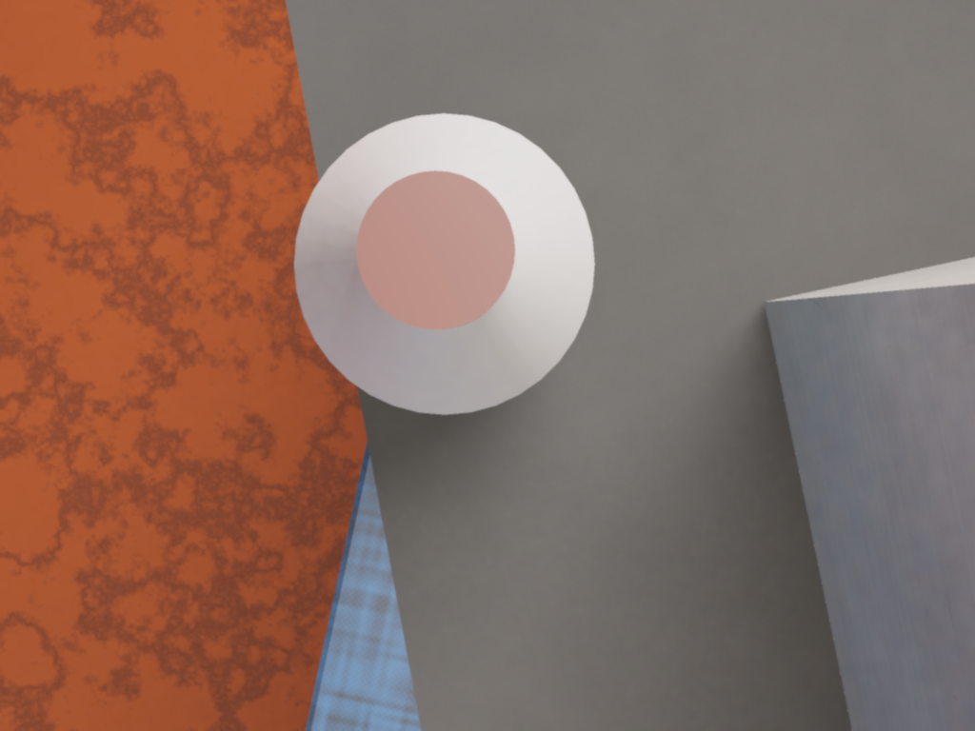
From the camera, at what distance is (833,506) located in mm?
399

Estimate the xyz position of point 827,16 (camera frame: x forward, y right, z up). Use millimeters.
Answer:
(432, 113, 115)

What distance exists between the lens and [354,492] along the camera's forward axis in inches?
46.30

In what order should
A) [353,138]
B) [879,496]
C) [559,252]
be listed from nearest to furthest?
[559,252] → [879,496] → [353,138]

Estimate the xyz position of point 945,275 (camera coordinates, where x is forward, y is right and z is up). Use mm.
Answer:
(325, 114, 22)

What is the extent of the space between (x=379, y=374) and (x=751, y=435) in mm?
182

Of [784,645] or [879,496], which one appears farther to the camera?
[784,645]

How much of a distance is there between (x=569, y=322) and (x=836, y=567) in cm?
16.3

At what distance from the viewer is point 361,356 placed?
292mm

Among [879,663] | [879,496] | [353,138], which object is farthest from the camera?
[353,138]

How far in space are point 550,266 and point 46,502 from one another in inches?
39.02

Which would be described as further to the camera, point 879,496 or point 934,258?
point 934,258

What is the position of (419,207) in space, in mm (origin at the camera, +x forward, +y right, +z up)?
(246, -13, 30)

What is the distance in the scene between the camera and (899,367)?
306 millimetres

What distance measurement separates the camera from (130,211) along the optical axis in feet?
3.831

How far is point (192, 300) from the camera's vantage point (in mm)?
1170

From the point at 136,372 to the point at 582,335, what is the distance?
2.673ft

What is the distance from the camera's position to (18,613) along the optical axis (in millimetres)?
1178

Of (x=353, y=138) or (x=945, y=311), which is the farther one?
(x=353, y=138)

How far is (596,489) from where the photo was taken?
17.17 inches

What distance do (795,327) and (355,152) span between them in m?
0.164

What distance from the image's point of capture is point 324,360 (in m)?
1.172

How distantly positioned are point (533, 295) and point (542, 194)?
2.4cm
